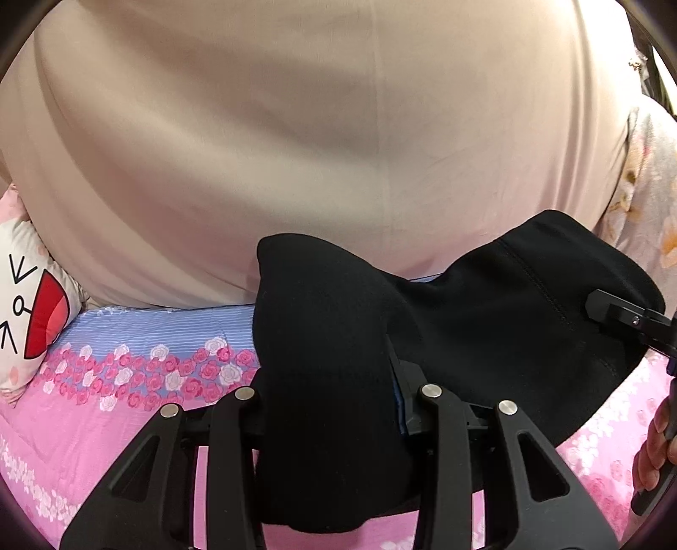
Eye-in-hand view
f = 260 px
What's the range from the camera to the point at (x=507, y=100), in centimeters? 21.6
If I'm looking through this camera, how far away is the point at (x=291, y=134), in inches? 8.6
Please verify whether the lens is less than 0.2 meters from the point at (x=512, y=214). No.
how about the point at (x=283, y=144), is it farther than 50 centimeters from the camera No.
